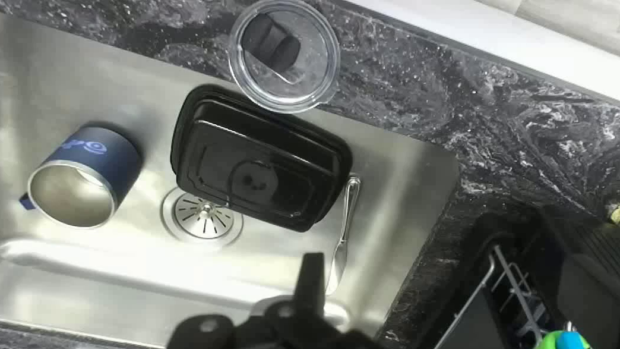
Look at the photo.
How far is the black container at x=258, y=163 from where the picture was taken?
Answer: 54.0 cm.
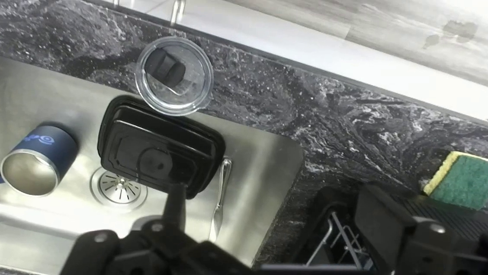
How far is the dark blue thermos at x=44, y=158 from where the picture was taken?
Answer: 51.1 cm.
